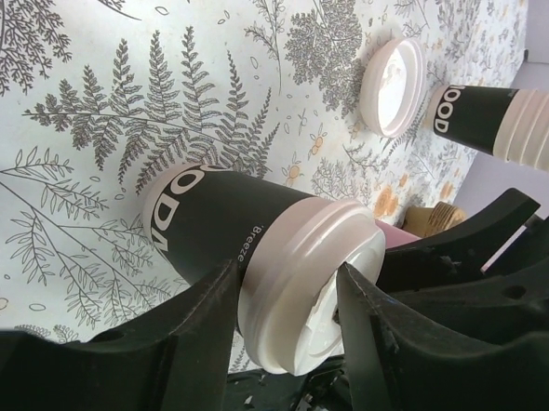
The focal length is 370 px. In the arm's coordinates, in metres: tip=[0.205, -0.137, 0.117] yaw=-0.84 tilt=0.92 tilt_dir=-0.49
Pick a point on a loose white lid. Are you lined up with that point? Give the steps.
Loose white lid: at (393, 74)
Going straight down, the gripper lands at: (194, 219)
Error right in the image ~ 0.259 m
Error up in the image ~ 0.023 m
Image right, in the arm's axes = (cos(yaw), sin(yaw)) = (cos(-0.84), sin(-0.84)) = (0.667, -0.745)
Image up, in the arm's axes = (-sin(yaw), cos(yaw)) = (0.745, 0.667)
Move = error right * image right + error up * image up = 0.259 * (0.667, -0.745) + 0.023 * (0.745, 0.667) = (0.190, -0.178) m
Goal = tip + move = (0.205, -0.137) + (0.190, -0.178) = (0.395, -0.315) m
Length of the move = sqrt(0.190**2 + (-0.178)**2) = 0.260 m
Lined up (within 0.02 m)? 0.260 >= 0.02, so no
